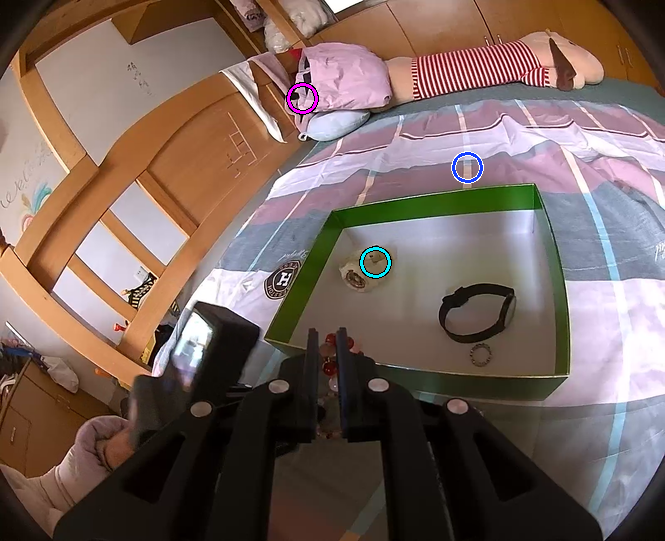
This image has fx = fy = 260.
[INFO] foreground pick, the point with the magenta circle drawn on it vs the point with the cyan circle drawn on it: The point with the cyan circle drawn on it
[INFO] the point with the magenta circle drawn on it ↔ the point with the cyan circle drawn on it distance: 76.6 cm
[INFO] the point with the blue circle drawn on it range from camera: 38.0 cm
